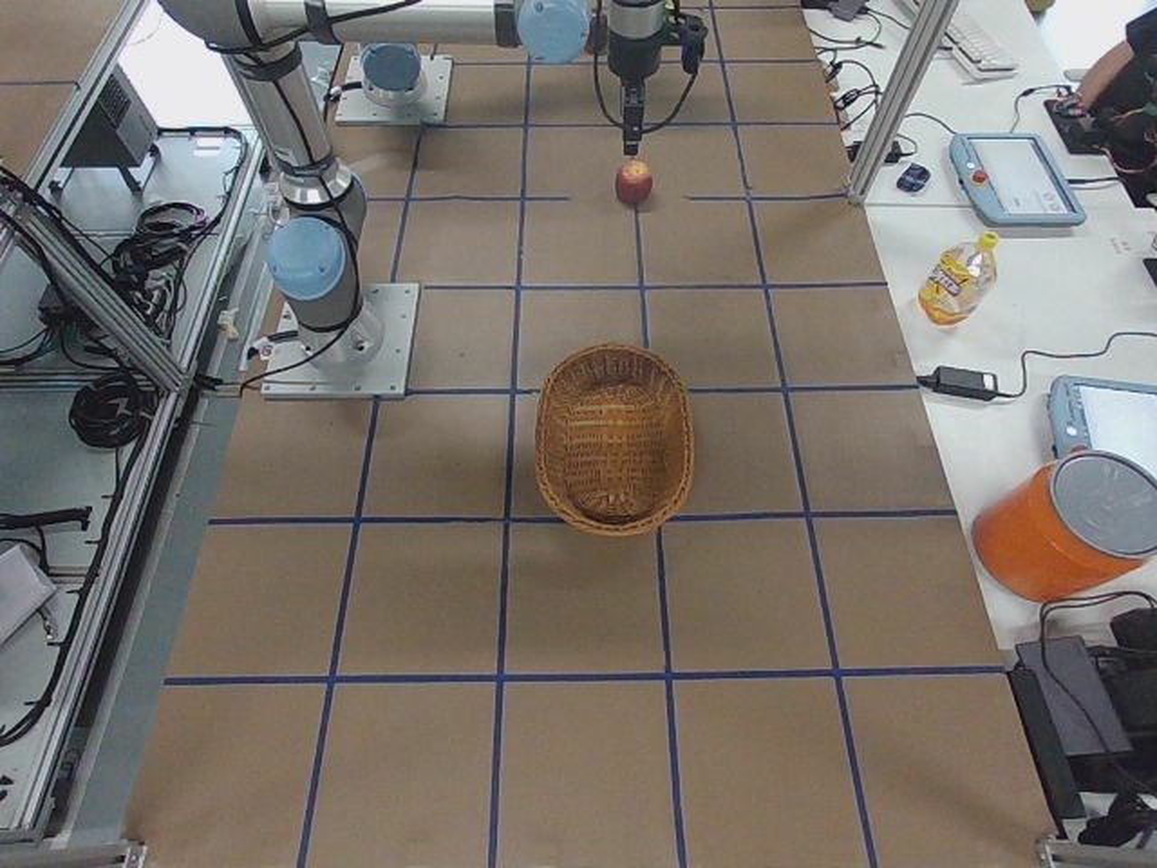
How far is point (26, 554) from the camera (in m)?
1.68
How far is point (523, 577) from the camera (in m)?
1.02
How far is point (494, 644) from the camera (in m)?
0.97
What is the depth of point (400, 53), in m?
1.32
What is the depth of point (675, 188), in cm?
143.7
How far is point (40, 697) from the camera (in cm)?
155.1
